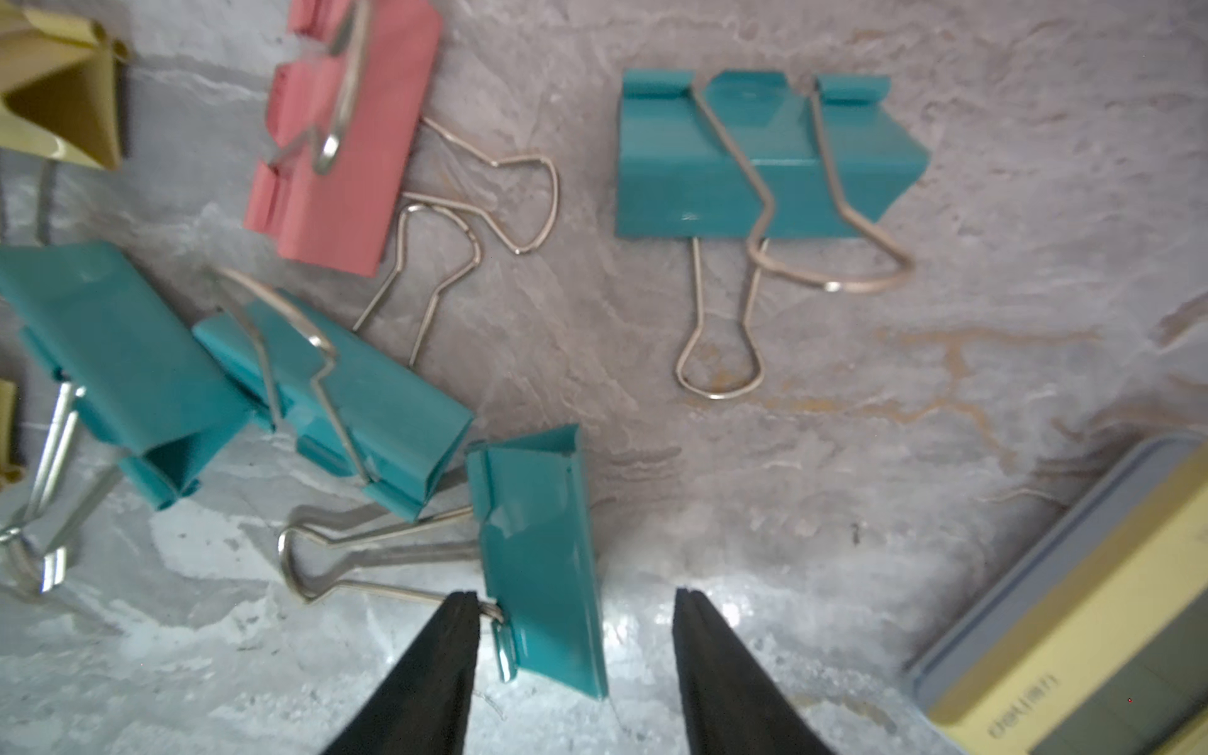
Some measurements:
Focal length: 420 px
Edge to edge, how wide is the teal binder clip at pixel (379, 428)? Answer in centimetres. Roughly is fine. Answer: around 2 centimetres
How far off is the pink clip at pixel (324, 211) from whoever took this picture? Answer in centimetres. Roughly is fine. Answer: around 8 centimetres
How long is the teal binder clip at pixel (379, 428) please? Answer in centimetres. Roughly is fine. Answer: around 5 centimetres
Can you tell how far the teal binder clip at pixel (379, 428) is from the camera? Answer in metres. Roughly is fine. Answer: around 0.08 metres
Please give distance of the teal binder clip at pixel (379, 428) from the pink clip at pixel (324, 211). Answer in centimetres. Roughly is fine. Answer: around 4 centimetres
